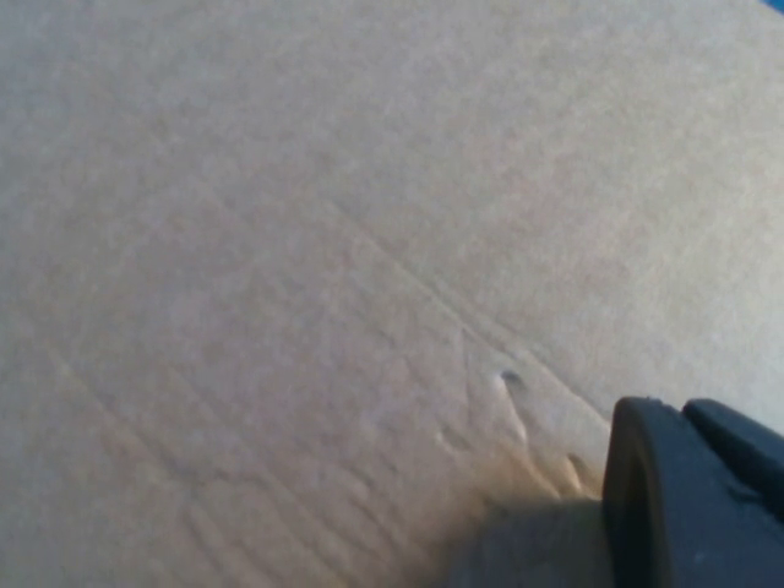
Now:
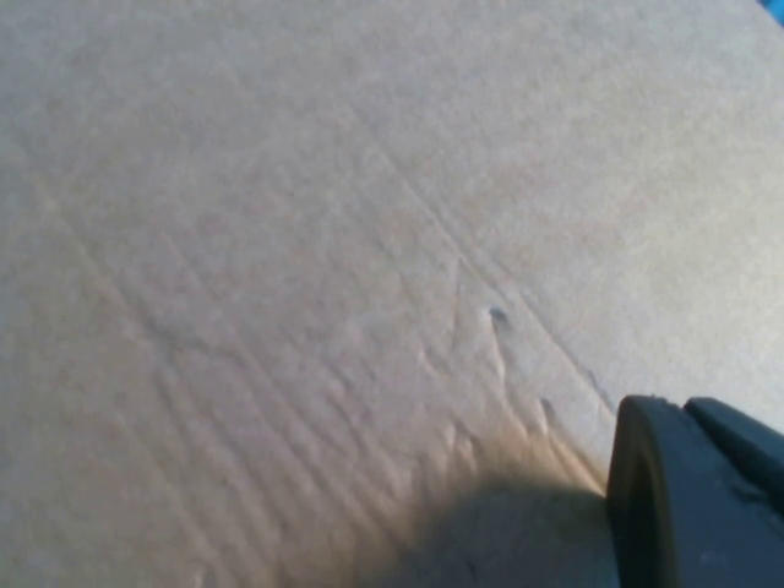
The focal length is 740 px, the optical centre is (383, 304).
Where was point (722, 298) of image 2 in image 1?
[743, 307]
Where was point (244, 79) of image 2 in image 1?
[226, 201]
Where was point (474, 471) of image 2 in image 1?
[506, 543]
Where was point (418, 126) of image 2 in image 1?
[401, 205]
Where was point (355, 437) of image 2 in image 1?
[385, 536]
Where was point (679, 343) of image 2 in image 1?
[704, 365]
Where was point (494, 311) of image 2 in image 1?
[506, 375]
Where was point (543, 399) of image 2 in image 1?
[571, 456]
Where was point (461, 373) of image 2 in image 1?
[481, 446]
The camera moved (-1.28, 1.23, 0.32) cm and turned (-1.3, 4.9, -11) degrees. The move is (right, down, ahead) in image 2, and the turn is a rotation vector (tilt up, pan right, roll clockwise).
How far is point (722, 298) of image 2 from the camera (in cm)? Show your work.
In image 1: (743, 307)
Lens distortion: small
Corrected for the turn = (743, 307) rotated by (1.3, -4.9, 11) degrees = (663, 351)
Shift in x = 663 − 722 = -59 px
Pixels from centre = 663 − 383 = 280 px
Depth = (focal length × move right − pixels from centre × move ahead) / shift = (740 × (-1.28) − 280 × 0.32) / (-59) = (-947.2 − 89.6) / (-59) = -1036.8 / (-59) = 17.6 cm
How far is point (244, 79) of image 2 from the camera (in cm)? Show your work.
In image 1: (226, 201)
Lens distortion: small
Corrected for the turn = (226, 201) rotated by (1.3, -4.9, 11) degrees = (183, 147)
Shift in y = 147 − 79 = 68 px
Pixels from centre = 147 − 304 = -157 px
Depth = (focal length × move down − pixels from centre × move ahead) / shift = (740 × 1.23 − (-157) × 0.32) / 68 = (910.2 − (-50.24)) / 68 = 960.44 / 68 = 14.1 cm
